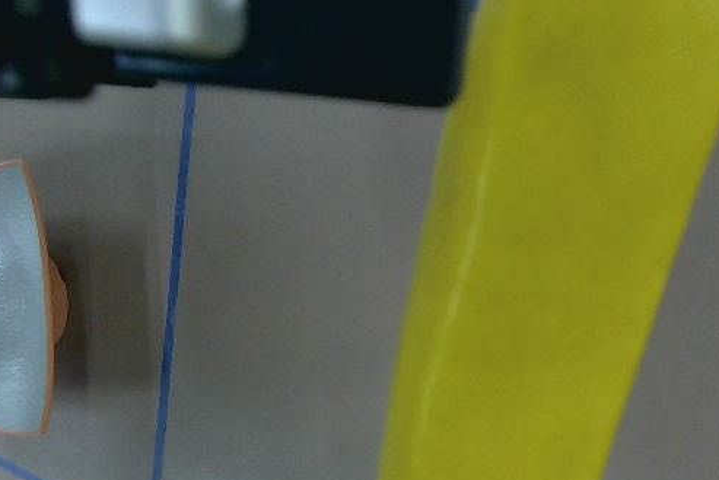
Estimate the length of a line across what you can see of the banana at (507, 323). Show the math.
Actual size ~ 3.8 cm
Edge pixels: (411, 297), (637, 360)
Apparent size = sqrt((637 - 411)**2 + (360 - 297)**2) = 235 px
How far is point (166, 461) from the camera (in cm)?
52.5
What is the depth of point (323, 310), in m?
0.437
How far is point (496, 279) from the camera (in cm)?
10.2
